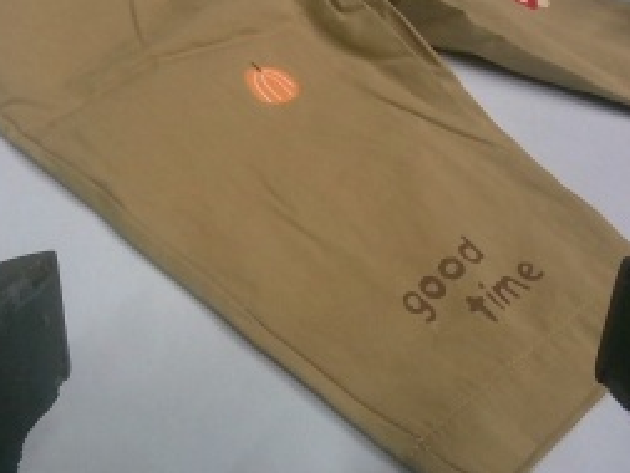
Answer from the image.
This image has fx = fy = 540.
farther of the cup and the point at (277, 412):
can't see any cup
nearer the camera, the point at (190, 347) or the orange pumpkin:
point at (190, 347)
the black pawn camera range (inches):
no black pawn in this image
